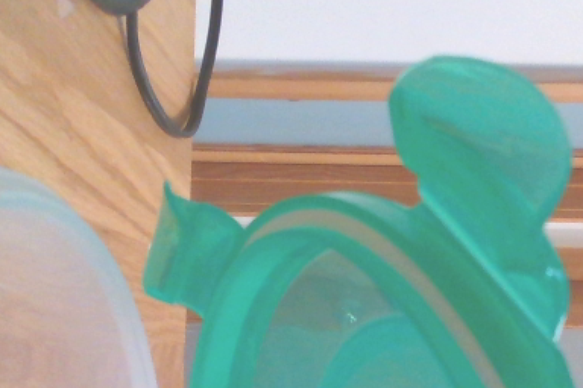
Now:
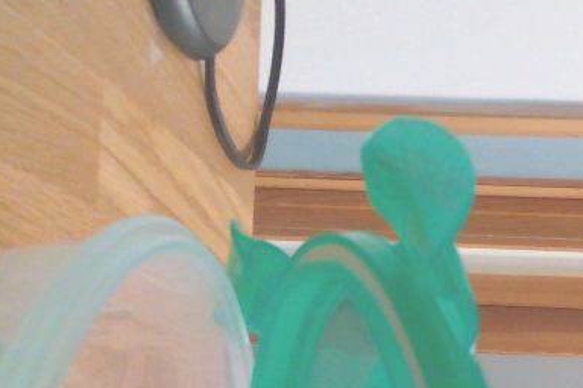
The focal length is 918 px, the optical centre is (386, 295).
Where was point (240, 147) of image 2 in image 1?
[172, 113]
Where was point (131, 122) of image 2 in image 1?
[33, 82]
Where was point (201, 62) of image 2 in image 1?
[121, 18]
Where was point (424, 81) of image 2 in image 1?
[380, 45]
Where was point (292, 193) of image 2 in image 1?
[254, 166]
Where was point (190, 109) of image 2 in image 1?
[110, 70]
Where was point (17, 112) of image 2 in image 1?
out of view
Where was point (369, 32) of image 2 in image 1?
out of view
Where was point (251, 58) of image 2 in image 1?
[184, 17]
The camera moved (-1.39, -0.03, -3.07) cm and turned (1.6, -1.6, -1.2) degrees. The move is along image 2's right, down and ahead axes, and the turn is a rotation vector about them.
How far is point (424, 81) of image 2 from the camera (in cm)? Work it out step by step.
In image 1: (380, 45)
Lens distortion: small
With the camera's turn undone = (380, 45) rotated by (-1.6, 1.6, 1.2) degrees = (411, 72)
Disparity in x = 411 - 424 = -13 px
Pixels from centre = 411 - 386 = 25 px
Depth = (focal length * move right - pixels from centre * move ahead) / disparity = (918 * (-1.39) - 25 * (-3.07)) / (-13) = (-1276.02 - (-76.75)) / (-13) = -1199.27 / (-13) = 92.3 cm
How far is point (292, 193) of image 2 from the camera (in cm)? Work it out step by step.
In image 1: (254, 166)
Lens distortion: small
With the camera's turn undone = (254, 166) rotated by (-1.6, 1.6, 1.2) degrees = (283, 190)
Disparity in x = 283 - 292 = -9 px, too small to triangulate
Depth ≈ 191.3 cm
